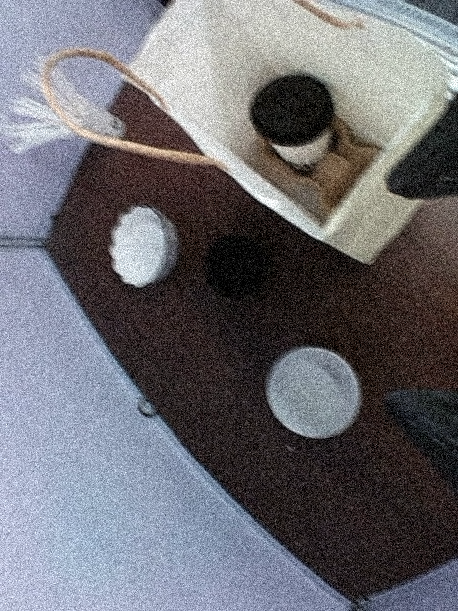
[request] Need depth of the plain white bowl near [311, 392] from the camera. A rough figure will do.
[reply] Around 408mm.
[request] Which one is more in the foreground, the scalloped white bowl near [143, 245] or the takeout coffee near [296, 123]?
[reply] The takeout coffee is closest.
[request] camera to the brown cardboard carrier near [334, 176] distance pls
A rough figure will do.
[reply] Roughly 350mm.
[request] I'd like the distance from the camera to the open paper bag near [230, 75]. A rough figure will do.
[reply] Approximately 273mm.
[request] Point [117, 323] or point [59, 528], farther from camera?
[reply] Looks like point [117, 323].
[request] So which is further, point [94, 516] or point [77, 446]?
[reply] Point [77, 446] is further away.
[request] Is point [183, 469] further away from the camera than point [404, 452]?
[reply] yes
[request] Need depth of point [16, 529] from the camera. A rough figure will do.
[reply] Point [16, 529] sits about 287mm away.
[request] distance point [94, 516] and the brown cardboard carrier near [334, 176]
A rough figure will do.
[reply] Straight line: 583mm.
